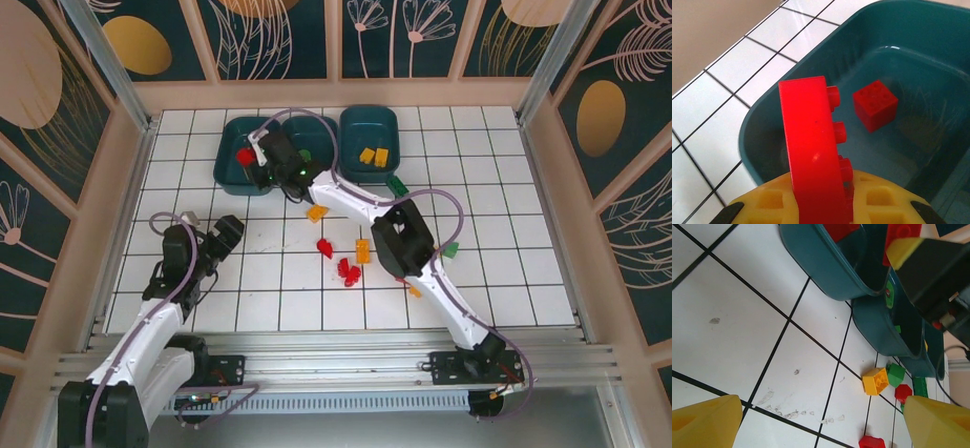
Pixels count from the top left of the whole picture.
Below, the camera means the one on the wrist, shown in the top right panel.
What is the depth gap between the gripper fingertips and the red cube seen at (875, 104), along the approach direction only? about 9.3 cm
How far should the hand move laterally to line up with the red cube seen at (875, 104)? right by 4.9 cm
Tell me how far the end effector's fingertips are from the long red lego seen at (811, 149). about 3.2 cm
